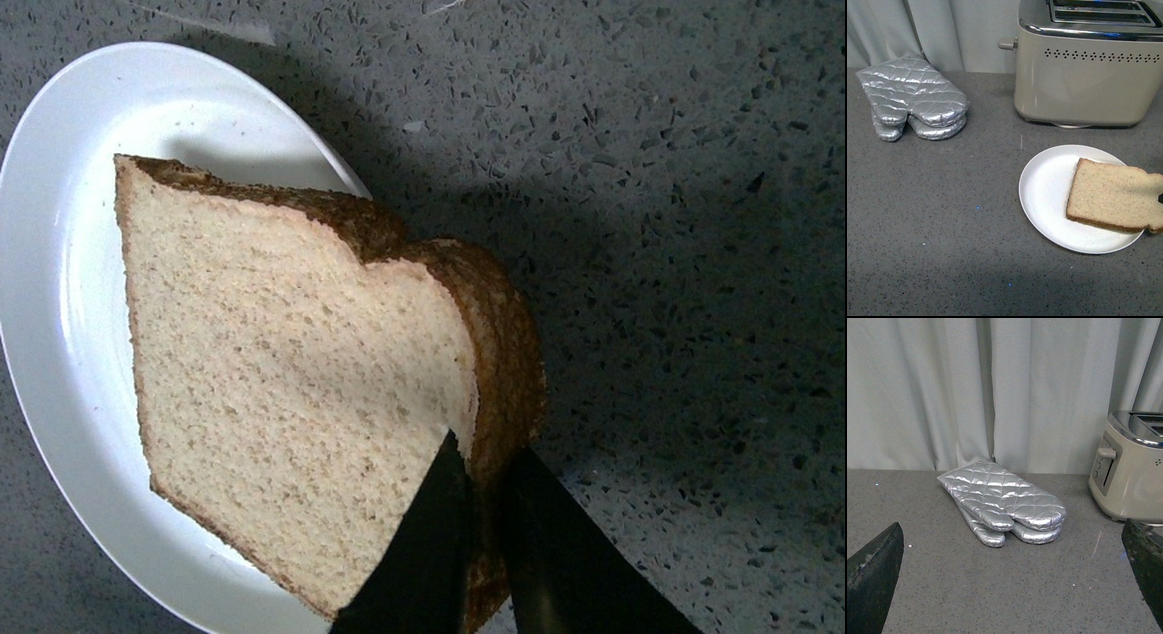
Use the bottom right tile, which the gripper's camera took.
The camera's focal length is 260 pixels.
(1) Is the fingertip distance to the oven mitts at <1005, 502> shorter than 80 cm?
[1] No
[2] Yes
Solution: 2
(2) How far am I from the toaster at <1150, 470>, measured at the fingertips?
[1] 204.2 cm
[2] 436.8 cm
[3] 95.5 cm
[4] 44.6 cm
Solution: 4
